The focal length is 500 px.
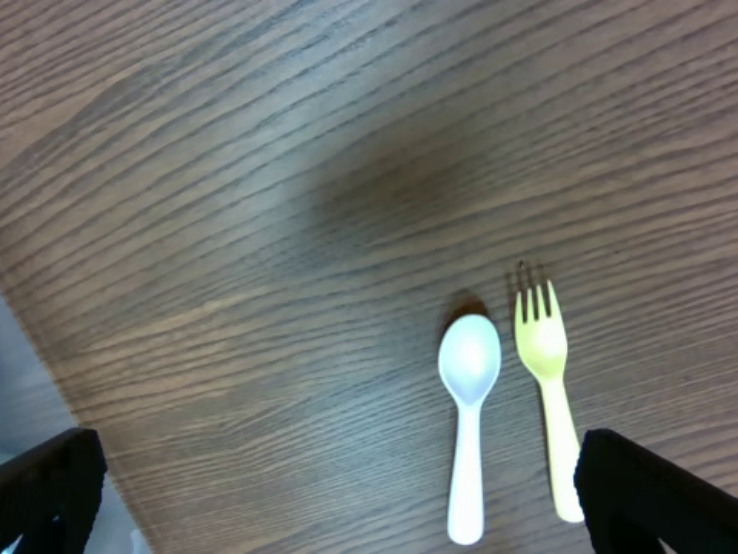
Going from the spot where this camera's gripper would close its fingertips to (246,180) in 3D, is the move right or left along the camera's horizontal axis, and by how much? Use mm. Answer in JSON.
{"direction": "left", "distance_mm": 54}

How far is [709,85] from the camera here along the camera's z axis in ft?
0.76

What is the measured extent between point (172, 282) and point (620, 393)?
25.3cm

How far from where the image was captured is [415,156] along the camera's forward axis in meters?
0.24

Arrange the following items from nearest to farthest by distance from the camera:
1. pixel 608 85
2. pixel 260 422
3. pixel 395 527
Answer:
pixel 608 85 < pixel 260 422 < pixel 395 527

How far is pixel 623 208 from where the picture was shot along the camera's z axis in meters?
0.25

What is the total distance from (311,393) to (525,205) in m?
0.15

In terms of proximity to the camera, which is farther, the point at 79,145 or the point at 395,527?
the point at 395,527

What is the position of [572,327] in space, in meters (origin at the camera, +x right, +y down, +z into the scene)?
(0.107, 0.026, 0.272)

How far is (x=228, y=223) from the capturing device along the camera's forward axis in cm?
25.3

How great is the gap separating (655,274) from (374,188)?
5.86 inches

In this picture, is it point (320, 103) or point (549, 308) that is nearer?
point (320, 103)

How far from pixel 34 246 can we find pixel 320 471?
0.21 m

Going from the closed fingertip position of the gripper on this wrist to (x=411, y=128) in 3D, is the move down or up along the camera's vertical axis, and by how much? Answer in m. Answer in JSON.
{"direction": "up", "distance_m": 0.105}

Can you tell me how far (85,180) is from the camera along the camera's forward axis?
0.25m

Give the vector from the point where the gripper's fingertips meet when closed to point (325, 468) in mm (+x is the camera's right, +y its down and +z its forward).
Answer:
(-20, 83, 210)

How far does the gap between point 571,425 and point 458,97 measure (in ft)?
0.60

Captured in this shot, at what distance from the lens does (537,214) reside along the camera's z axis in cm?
25.1

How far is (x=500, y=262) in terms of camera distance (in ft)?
0.85

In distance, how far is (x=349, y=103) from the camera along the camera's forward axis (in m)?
0.23

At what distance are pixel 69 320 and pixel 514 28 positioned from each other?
0.901 ft

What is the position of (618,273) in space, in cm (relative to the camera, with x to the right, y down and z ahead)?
(12.6, -0.2, 26.2)

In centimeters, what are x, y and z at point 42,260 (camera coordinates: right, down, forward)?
(-18.0, -0.9, 26.0)

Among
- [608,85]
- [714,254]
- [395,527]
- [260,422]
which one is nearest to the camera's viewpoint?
[608,85]

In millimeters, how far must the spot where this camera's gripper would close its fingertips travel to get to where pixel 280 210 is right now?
174

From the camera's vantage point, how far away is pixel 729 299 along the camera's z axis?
0.873 feet

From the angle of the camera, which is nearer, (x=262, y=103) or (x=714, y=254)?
(x=262, y=103)
